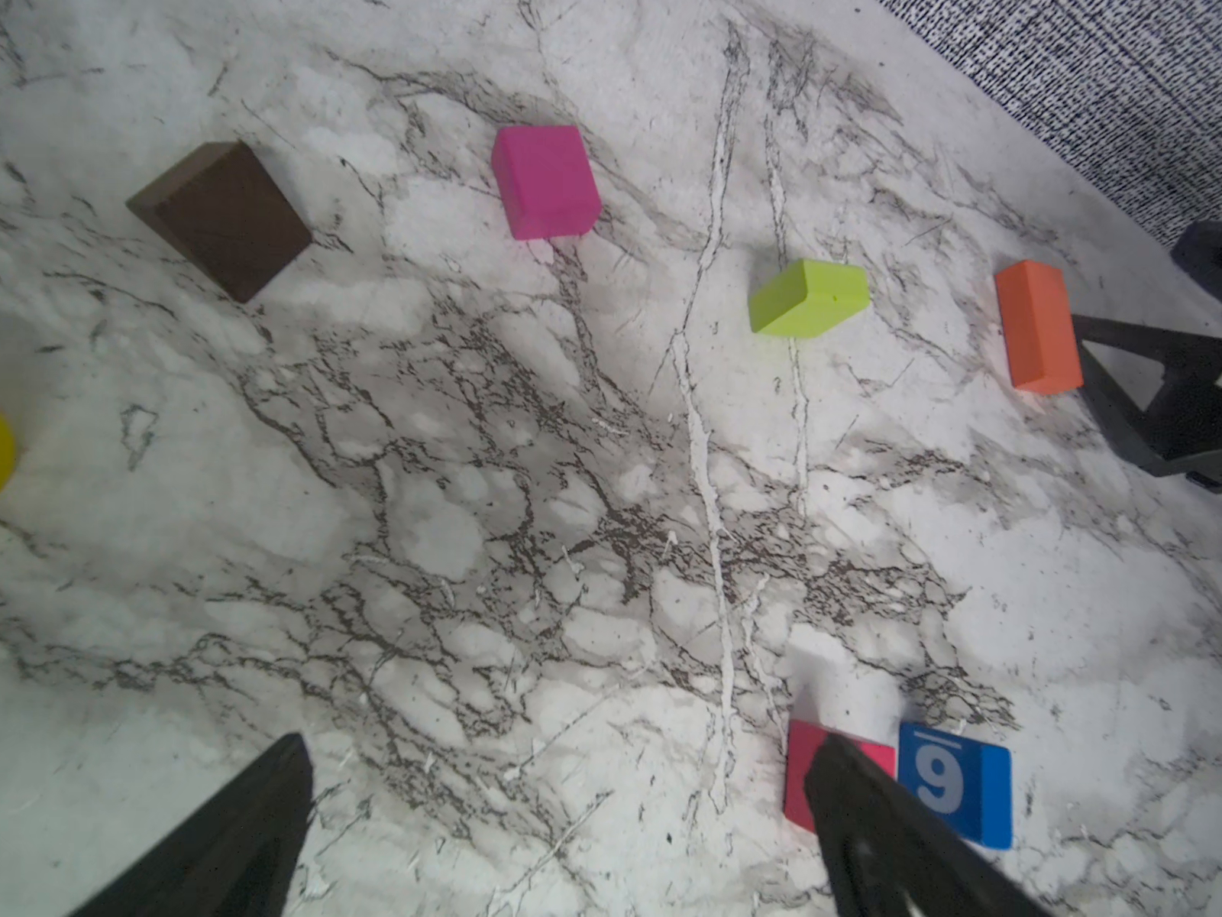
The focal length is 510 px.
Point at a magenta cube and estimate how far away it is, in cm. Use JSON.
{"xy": [541, 160], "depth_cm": 17.3}
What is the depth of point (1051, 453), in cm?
26.2
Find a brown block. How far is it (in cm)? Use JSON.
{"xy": [214, 205], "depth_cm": 13.5}
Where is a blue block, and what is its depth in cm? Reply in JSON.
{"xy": [953, 772], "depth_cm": 17.8}
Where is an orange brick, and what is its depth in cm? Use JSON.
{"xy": [1029, 284], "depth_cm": 25.9}
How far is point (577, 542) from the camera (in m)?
0.169
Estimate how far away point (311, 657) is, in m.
0.139
